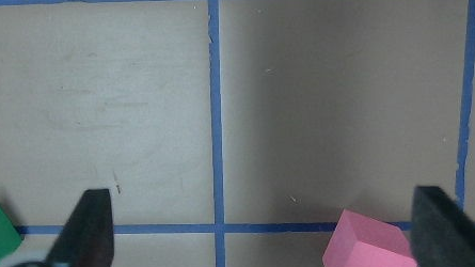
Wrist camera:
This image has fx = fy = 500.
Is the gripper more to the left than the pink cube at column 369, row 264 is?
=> yes
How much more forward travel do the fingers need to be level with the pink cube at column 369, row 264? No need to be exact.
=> 26 centimeters
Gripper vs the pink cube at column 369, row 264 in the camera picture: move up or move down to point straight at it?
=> down
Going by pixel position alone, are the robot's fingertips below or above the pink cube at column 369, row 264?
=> above
